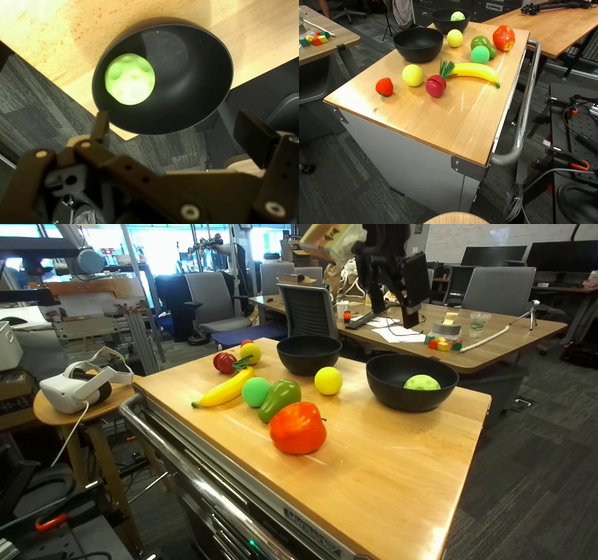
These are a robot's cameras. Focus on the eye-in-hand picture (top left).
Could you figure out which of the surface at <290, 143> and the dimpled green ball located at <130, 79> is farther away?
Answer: The dimpled green ball located at <130, 79>.
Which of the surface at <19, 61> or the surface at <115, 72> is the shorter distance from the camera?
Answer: The surface at <115, 72>.
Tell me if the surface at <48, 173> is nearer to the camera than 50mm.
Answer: No.
